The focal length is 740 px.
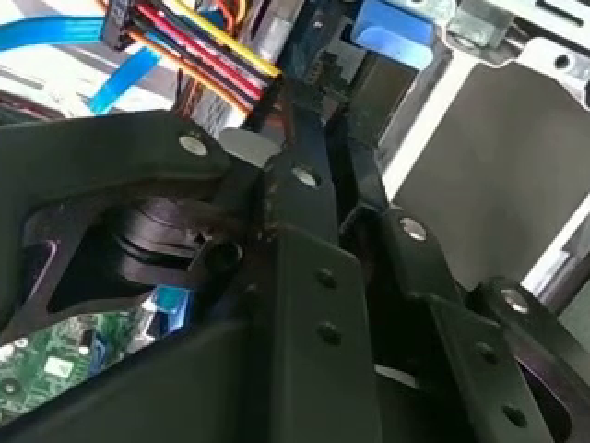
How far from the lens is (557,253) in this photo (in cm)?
17.4

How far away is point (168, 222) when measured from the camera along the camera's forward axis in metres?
0.11

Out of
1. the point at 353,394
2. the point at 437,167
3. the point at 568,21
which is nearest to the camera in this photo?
the point at 353,394

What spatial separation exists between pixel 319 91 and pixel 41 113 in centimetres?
19.9

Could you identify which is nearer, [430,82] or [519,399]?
[519,399]

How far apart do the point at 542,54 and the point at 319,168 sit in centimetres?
6.4

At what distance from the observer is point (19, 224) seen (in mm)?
79

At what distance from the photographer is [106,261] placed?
11.1 cm

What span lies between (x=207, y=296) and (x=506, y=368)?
45 millimetres

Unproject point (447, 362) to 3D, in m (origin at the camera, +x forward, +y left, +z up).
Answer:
(0.092, -0.019, -0.017)

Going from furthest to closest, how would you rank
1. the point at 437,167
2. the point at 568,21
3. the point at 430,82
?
the point at 437,167
the point at 430,82
the point at 568,21

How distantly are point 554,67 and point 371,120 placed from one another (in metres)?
0.04

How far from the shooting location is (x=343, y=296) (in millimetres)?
92

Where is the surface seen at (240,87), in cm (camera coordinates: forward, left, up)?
(15.9, 1.2, 2.9)

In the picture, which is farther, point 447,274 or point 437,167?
point 437,167

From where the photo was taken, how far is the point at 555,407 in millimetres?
109

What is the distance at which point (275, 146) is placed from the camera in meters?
0.13

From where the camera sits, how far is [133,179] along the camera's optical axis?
97mm

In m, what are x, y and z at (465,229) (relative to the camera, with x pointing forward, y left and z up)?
(0.249, -0.057, -0.002)

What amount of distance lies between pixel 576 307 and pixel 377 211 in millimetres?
74

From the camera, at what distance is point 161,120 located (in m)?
0.11

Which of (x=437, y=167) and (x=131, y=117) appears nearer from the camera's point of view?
(x=131, y=117)

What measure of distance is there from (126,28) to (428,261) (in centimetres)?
8.4
